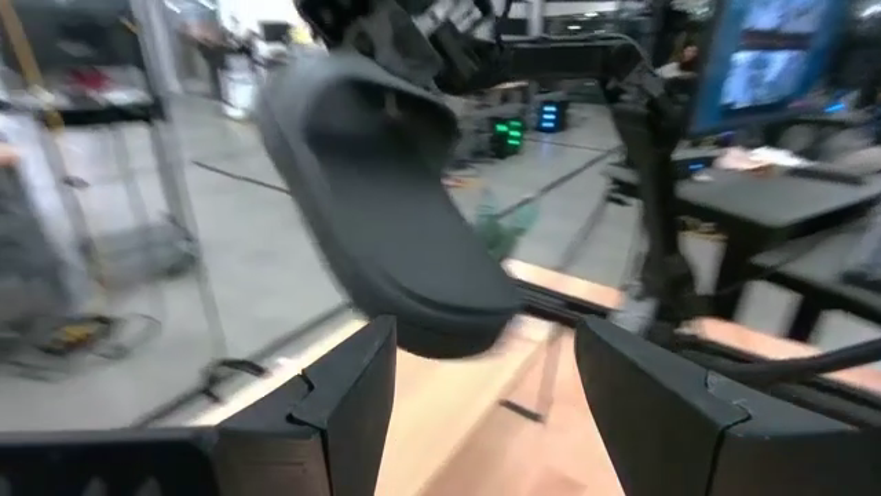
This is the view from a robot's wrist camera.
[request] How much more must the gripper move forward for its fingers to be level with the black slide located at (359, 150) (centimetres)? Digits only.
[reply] 14.2
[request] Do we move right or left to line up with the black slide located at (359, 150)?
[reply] left
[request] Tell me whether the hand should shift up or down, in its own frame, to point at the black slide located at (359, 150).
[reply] up
